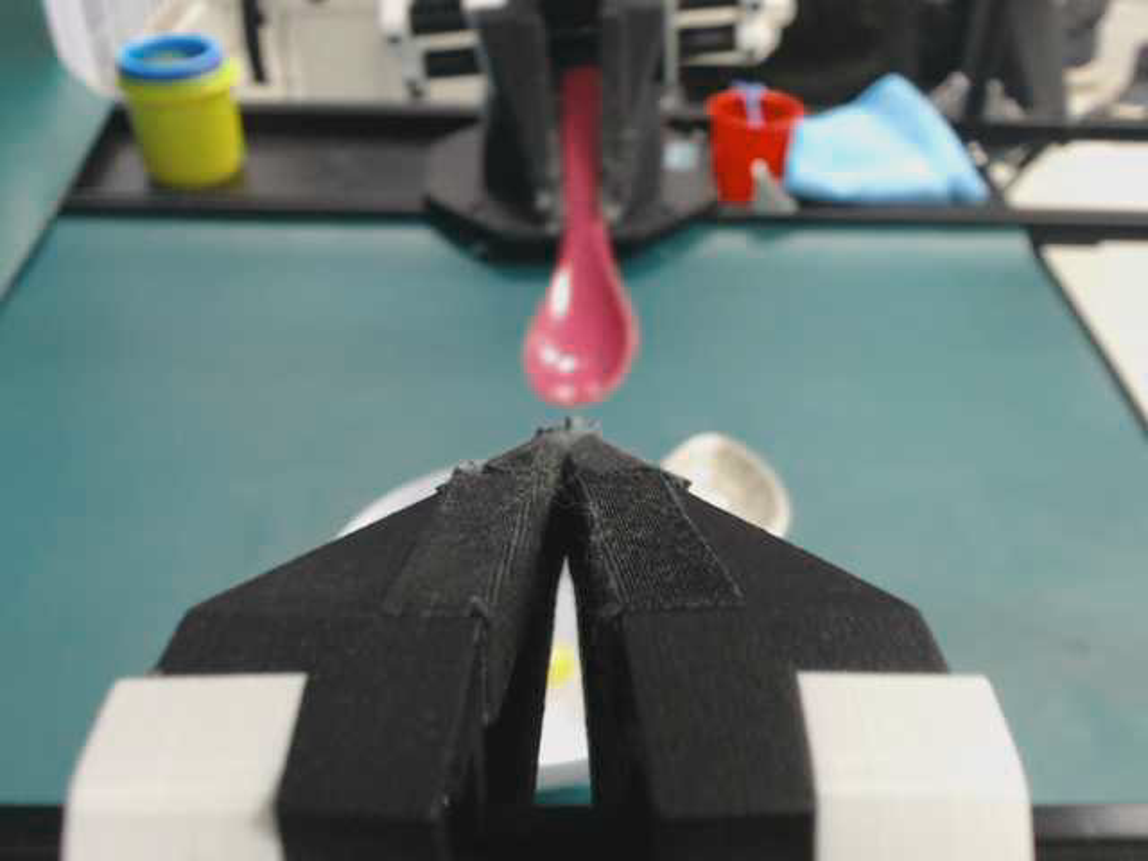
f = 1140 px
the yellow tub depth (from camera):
77.2 cm.
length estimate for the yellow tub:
10.8 cm.
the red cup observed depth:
79.7 cm.
